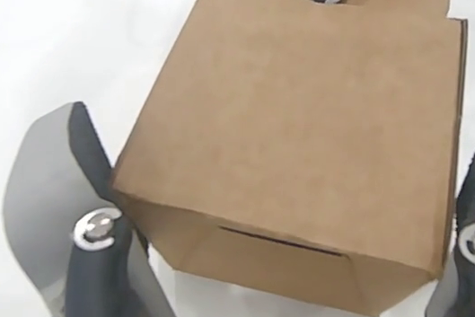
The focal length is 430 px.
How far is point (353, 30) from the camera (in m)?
0.125
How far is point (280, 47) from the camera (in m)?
0.121
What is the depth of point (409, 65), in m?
0.118
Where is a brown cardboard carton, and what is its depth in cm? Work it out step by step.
Position in the image: (287, 156)
Edges: (145, 104), (455, 153)
Size in the image = √((455 - 145)² + (153 - 104)²) = 314 px
Physical size ≈ 7.8 cm
Depth = focal length × physical size / size in the image = 430 × 7.8 / 314 = 10.7 cm
